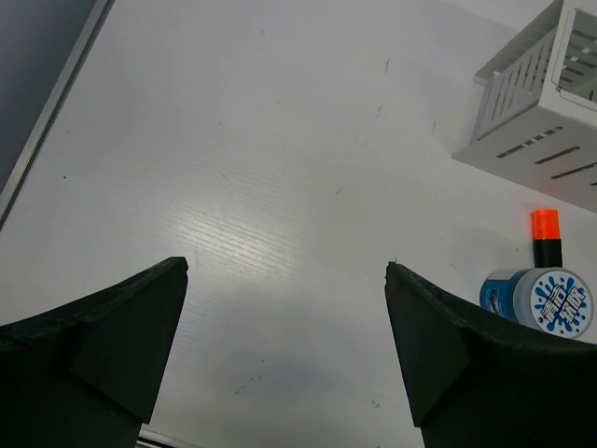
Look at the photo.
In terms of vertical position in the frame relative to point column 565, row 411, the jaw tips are further up.
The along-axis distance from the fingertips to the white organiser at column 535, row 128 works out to 6.9 inches.
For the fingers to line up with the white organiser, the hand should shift 8.0 inches to the right.
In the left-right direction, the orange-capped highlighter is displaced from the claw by 10.5 inches to the right.
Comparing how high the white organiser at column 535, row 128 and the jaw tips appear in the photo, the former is higher.
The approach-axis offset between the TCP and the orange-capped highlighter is 6.7 inches.
